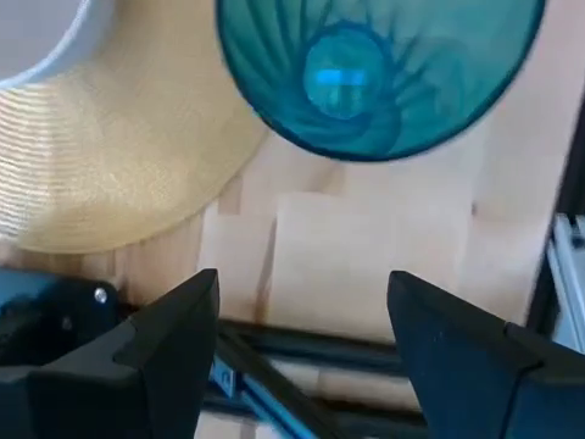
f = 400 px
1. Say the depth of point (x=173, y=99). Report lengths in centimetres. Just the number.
27.7
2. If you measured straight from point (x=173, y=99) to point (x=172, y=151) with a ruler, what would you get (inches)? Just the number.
1.5
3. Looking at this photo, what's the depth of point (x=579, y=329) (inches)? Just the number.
9.8
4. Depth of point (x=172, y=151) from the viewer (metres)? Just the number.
0.285
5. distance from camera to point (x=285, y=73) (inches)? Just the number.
10.5
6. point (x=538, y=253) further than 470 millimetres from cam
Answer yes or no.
no
